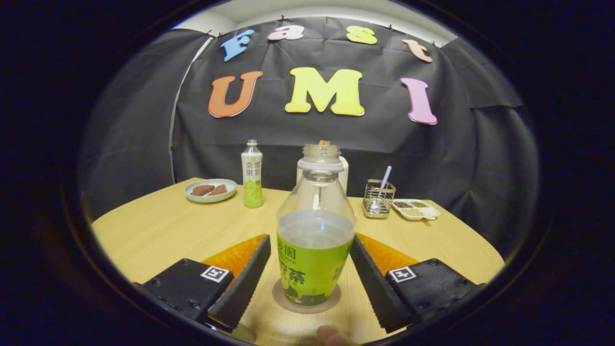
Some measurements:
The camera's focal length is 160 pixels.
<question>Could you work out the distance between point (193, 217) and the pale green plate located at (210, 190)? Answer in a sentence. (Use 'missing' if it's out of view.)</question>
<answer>The straight-line distance between point (193, 217) and the pale green plate located at (210, 190) is 21.2 cm.</answer>
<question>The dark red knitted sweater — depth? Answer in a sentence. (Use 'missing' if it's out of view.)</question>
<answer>missing</answer>
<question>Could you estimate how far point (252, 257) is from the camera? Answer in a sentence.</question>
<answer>The camera is separated from point (252, 257) by 9.8 cm.</answer>
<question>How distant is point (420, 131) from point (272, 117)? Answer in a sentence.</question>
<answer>The direct distance between point (272, 117) and point (420, 131) works out to 65.7 cm.</answer>
